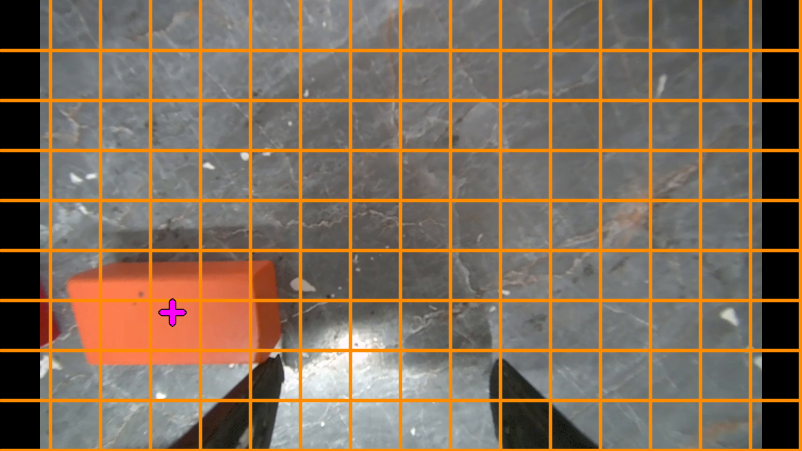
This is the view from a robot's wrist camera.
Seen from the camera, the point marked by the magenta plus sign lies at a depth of 81 millimetres.
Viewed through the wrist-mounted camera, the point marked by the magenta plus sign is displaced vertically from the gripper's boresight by 28 millimetres up.
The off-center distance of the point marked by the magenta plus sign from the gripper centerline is 67 millimetres to the left.
